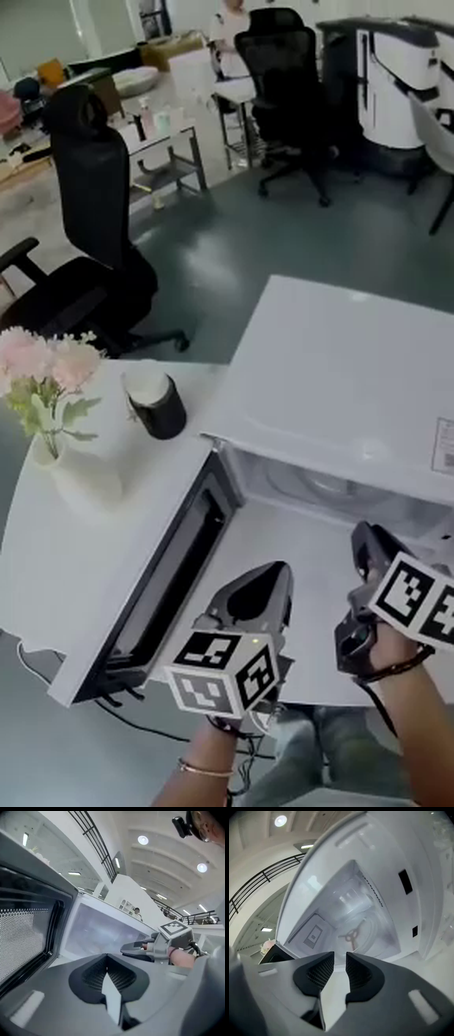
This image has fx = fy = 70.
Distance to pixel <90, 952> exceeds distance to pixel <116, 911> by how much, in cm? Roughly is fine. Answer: 6cm
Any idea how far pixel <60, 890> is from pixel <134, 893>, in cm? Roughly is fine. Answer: 338cm
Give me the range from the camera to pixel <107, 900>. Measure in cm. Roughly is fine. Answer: 294cm
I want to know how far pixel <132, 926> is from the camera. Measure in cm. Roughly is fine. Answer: 22cm
